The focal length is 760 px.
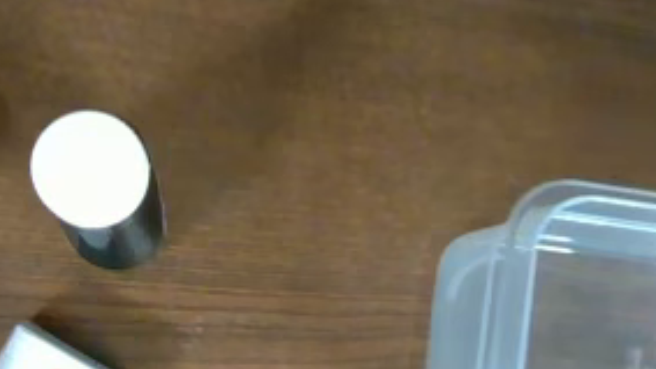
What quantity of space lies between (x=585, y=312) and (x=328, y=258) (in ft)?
0.38

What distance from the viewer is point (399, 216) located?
0.32 meters

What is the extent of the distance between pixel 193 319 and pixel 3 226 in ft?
0.28

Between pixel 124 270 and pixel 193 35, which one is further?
pixel 193 35

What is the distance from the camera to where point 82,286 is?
294mm

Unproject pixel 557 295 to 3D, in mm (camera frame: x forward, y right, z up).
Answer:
(332, 99, -49)

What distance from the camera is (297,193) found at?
12.44 inches

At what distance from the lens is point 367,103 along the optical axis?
0.33 metres

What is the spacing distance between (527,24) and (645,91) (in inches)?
2.48

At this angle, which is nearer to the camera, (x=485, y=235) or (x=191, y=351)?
(x=191, y=351)

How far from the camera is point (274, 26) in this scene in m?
0.32

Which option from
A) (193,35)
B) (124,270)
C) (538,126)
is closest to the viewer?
(124,270)

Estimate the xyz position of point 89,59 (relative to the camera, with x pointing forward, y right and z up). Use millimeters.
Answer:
(307, -98, 51)

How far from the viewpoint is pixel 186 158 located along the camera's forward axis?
309mm

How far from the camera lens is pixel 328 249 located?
1.034ft

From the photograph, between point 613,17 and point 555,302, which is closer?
point 555,302

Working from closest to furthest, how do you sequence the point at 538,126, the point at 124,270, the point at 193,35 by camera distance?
the point at 124,270
the point at 193,35
the point at 538,126

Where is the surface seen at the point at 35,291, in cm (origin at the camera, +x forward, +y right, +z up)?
(29.1, -11.6, -4.2)

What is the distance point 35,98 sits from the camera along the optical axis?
0.986 ft

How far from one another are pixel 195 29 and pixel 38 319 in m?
0.14

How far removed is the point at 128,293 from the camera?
29.7 centimetres

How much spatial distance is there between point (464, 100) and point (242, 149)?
3.94 inches

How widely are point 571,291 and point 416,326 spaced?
7.2 cm
